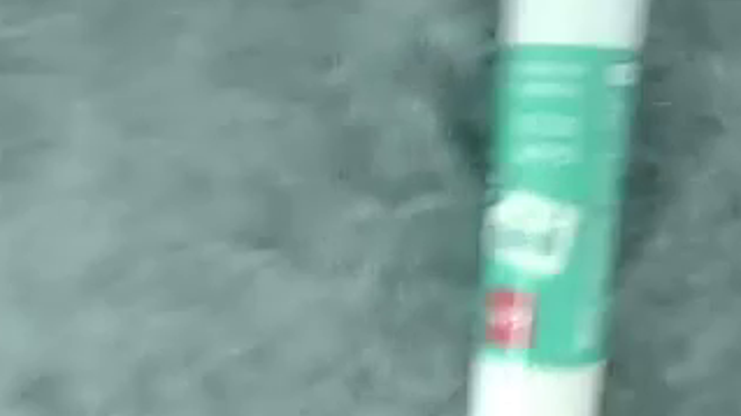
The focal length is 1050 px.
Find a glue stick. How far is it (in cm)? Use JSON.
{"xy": [549, 254], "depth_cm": 15.9}
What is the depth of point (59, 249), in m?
0.18
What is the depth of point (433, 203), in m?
0.17
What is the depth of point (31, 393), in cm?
18.7
